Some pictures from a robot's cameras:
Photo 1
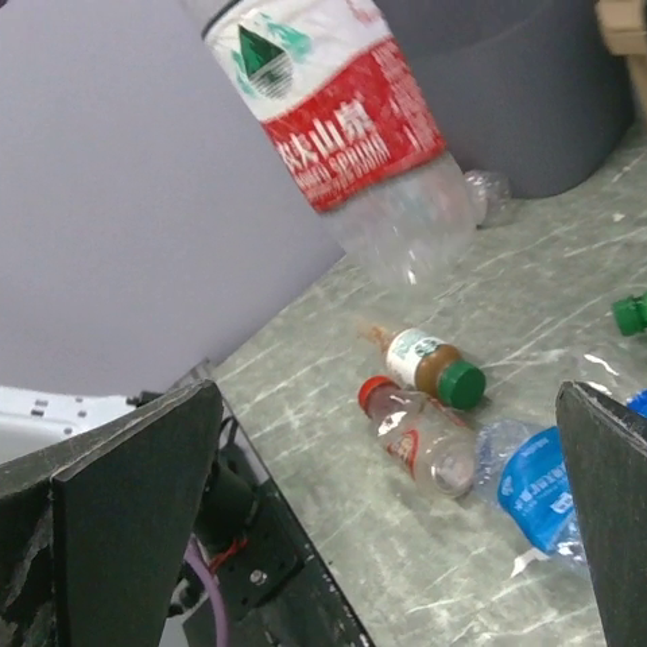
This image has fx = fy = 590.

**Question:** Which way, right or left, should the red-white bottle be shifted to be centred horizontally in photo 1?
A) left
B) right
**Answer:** A

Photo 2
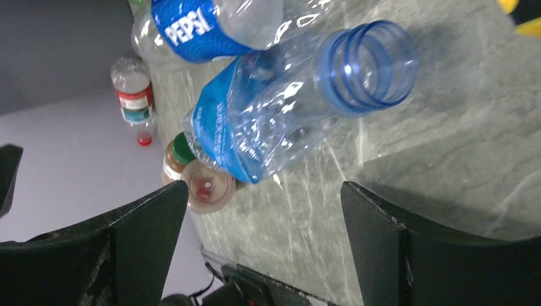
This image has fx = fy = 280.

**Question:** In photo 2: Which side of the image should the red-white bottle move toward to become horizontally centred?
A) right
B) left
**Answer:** A

